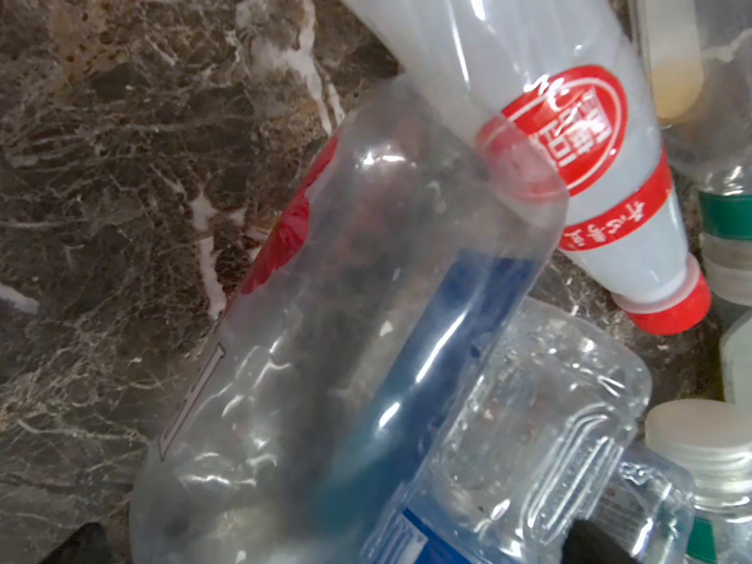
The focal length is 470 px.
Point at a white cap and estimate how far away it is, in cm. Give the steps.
Position in the image: (714, 437)
Endpoints: (710, 400), (710, 494)
Apparent size = 494 - 400 = 94 px
Real size ≈ 3.9 cm
Distance = focal length × real size / apparent size = 470 × 3.9 / 94 = 19.5 cm
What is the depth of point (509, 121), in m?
0.129
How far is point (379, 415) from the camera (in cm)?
10.9
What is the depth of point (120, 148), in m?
0.147
